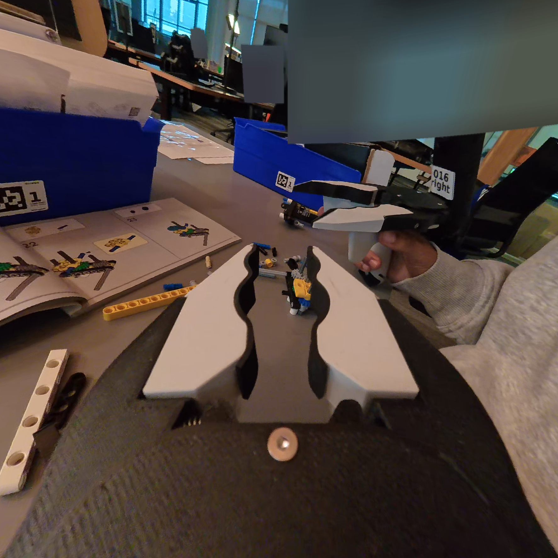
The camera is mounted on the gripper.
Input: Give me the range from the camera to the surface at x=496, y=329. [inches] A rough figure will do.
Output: approx. 10 in
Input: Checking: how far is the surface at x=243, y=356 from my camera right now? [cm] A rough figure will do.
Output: approx. 7 cm
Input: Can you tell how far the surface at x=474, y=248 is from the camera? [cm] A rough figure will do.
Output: approx. 157 cm
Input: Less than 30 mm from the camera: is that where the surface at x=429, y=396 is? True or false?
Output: false
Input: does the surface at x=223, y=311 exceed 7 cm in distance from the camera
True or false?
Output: true
